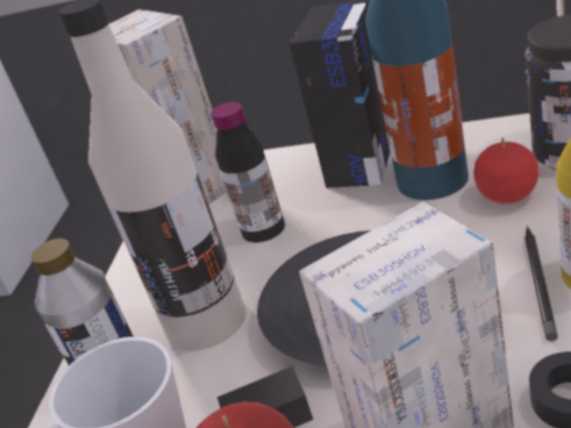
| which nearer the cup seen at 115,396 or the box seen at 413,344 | box |
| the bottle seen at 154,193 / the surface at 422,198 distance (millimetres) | 306 |
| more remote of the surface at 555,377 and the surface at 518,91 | surface at 518,91 |
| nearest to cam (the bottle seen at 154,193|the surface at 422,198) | bottle seen at 154,193 |
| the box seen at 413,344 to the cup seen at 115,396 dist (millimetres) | 257 |
